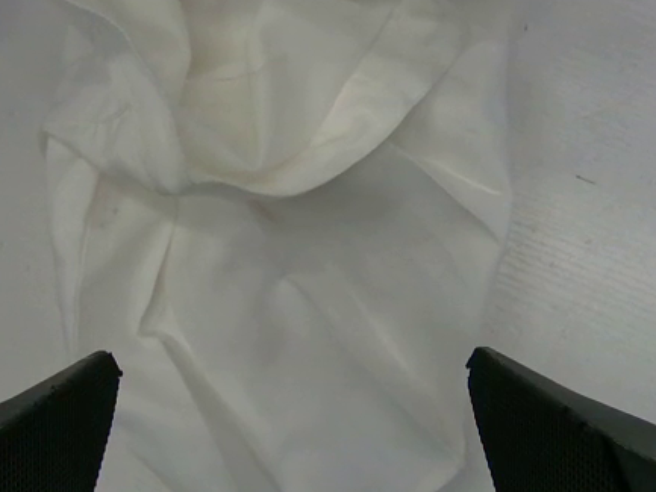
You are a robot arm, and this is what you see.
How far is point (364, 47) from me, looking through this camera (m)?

0.257 m

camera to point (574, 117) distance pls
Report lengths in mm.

294 mm

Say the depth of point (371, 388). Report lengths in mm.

286 mm

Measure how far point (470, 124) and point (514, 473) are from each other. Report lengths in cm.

17.6 cm

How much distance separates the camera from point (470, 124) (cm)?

26.3 cm

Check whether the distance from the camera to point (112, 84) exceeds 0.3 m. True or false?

False

